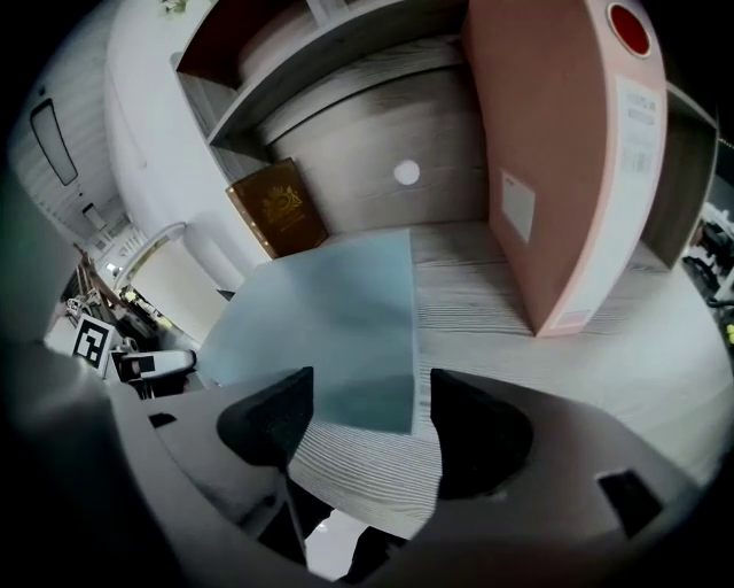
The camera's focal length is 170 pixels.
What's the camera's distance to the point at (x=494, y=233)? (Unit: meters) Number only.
0.261
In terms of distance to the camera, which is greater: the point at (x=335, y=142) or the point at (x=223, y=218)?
point at (x=223, y=218)
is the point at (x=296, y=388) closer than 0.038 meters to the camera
no
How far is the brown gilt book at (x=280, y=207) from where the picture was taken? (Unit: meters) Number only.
0.330
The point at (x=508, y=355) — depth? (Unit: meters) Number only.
0.136
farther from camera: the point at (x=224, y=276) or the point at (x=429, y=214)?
point at (x=224, y=276)
